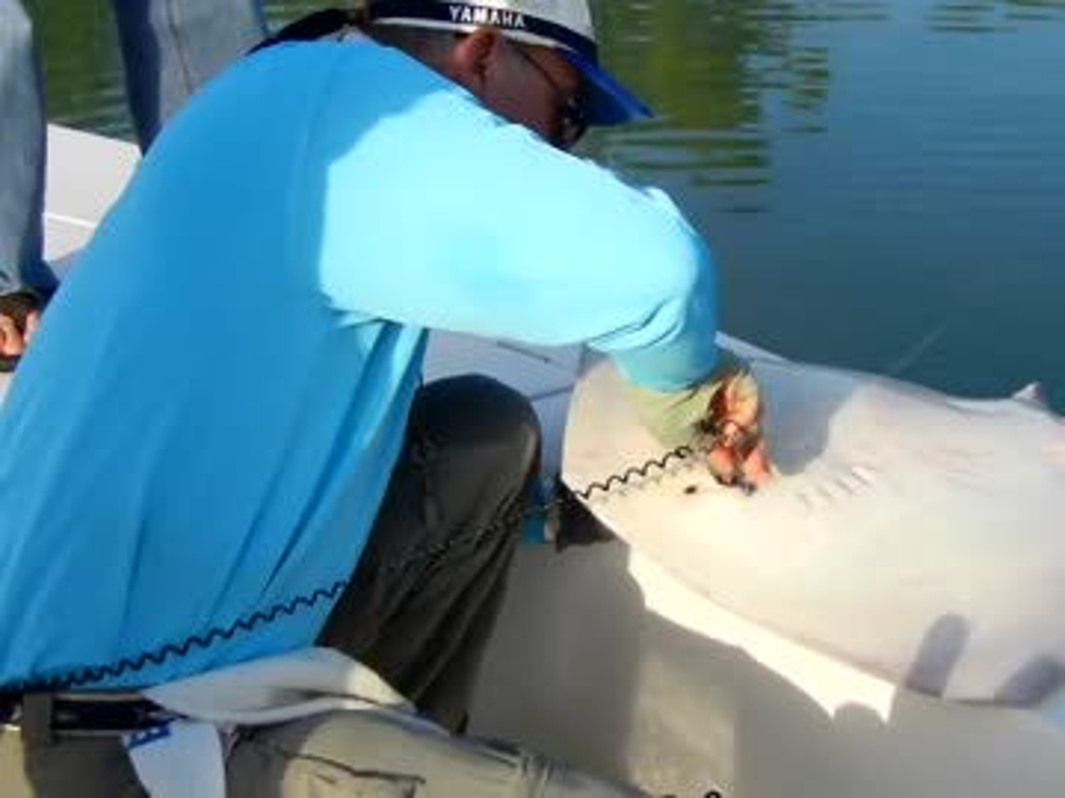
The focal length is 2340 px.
What distance separates the stingray from the camera?
a) 2.4 metres b) 5.0 metres
a) 2.4 metres
The cap brim closer than 4.7 metres to the lens?
a) No b) Yes
b) Yes
Give me the depth of pixel 504,308.
a) 1.2 metres b) 2.0 metres
b) 2.0 metres
